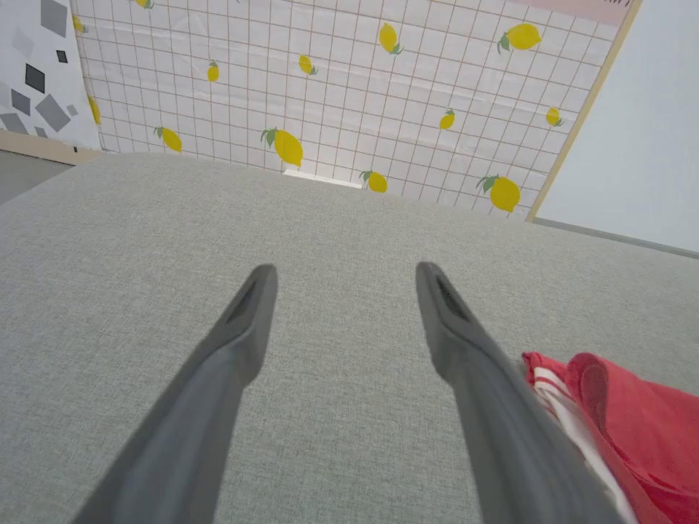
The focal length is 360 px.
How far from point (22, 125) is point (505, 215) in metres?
1.43

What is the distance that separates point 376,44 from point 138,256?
721 millimetres

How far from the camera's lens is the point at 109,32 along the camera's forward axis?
2.622ft

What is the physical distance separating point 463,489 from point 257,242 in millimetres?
236

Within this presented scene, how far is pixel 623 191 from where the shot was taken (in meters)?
1.07

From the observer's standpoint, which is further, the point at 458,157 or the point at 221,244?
the point at 458,157

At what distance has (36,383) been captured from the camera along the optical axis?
0.19 meters

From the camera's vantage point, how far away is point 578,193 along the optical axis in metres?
1.09

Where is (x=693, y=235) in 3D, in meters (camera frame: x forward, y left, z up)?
(1.123, -1.095, 0.084)

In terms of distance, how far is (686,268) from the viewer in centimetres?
44.4

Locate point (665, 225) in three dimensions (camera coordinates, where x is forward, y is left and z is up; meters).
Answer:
(1.114, -0.994, 0.116)

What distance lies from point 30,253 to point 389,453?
1.020 ft

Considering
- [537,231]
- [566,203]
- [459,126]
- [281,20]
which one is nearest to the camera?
[537,231]

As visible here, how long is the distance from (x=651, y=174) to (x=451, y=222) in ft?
3.26

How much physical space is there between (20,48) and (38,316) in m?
1.08

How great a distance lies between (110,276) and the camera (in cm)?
26.1

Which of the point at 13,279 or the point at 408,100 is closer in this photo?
the point at 13,279

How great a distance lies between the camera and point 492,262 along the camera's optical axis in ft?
1.16

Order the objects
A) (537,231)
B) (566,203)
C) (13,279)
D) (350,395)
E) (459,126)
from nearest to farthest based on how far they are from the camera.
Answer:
(350,395), (13,279), (537,231), (459,126), (566,203)

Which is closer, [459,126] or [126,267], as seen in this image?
[126,267]

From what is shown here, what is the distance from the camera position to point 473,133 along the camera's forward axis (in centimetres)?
85.7

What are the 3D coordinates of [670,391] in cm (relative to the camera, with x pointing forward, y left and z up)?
(21.9, -19.8, -8.0)

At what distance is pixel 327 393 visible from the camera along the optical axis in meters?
0.22
